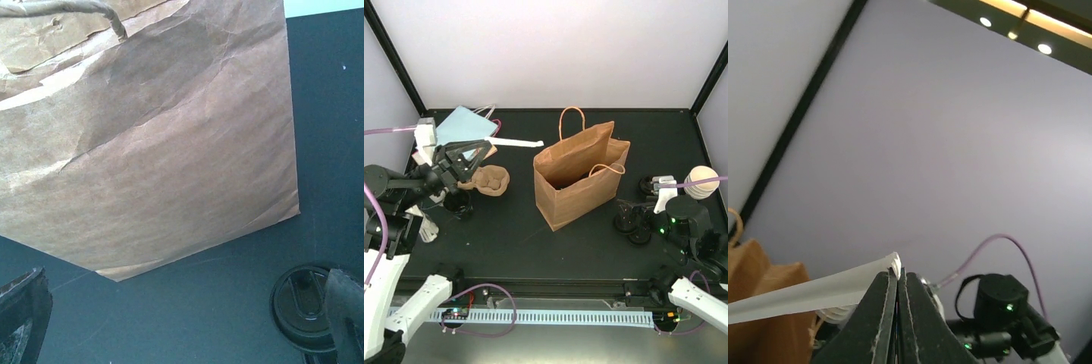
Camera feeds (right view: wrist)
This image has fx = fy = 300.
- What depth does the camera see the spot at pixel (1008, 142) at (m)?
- The camera is 0.808 m from the spot at pixel (1008, 142).
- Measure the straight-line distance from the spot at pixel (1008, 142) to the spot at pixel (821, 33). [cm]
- Best guess: 60.9 cm.
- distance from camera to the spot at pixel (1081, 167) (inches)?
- I'd say 30.3 in.
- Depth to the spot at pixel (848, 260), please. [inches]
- Close to 35.1 in.
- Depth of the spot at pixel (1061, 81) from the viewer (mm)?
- Roughly 784 mm from the viewpoint.
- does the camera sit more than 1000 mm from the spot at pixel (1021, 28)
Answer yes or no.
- Yes
